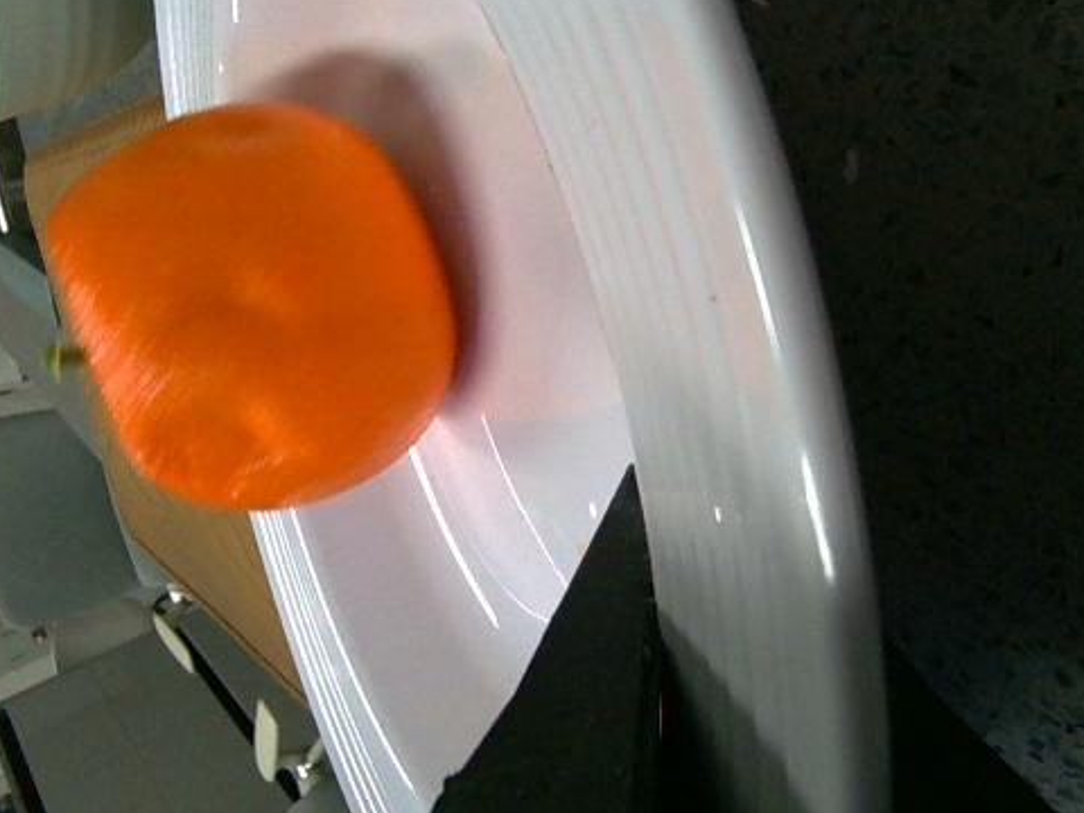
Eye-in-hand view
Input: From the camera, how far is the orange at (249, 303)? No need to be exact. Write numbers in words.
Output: Thirteen centimetres.
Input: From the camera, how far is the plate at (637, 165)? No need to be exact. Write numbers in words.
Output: Six centimetres.
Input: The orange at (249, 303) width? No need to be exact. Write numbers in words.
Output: Five centimetres.
